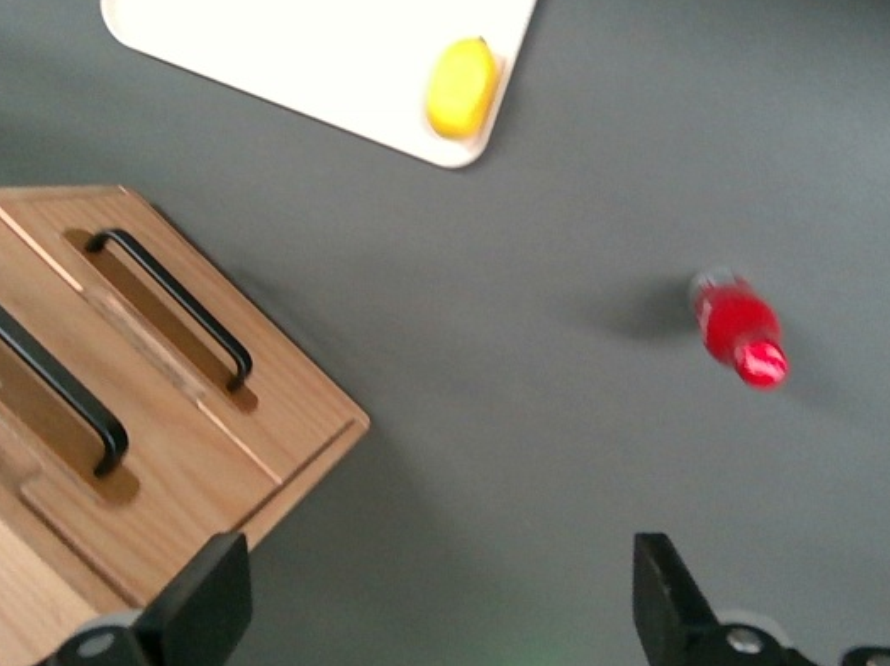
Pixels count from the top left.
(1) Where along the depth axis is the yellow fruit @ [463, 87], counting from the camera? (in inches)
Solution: 20.3 in.
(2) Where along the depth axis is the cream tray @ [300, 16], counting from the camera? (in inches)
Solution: 22.4 in.
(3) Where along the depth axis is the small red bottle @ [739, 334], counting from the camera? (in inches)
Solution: 16.3 in.
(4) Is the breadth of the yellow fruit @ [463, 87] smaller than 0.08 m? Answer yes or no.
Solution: Yes.
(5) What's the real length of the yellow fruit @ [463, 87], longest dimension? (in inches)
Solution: 3.2 in.
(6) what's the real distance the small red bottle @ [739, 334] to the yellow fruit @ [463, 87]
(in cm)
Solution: 28.2 cm.
